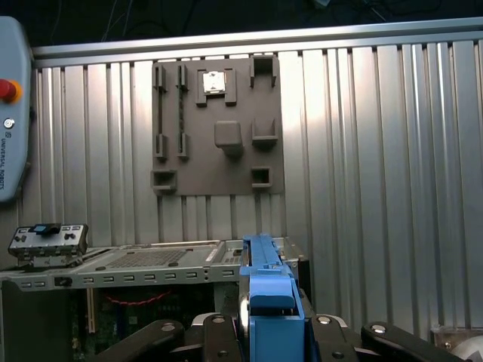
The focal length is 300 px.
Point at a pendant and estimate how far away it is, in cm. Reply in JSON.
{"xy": [11, 105], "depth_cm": 46.4}
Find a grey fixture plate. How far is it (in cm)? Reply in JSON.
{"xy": [219, 135], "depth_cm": 33.8}
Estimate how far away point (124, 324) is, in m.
0.46
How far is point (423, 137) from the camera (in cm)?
47.1
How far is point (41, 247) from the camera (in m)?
0.35
